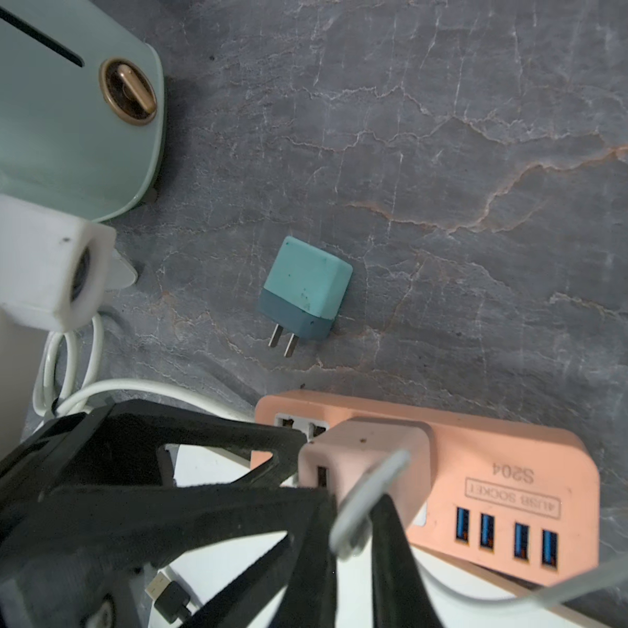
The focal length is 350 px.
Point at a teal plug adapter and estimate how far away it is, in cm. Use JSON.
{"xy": [302, 293], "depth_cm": 19.2}
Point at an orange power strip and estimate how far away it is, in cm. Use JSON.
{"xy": [515, 493], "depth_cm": 13.6}
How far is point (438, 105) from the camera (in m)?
0.197
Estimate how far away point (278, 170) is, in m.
0.242
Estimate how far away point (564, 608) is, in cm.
14.5
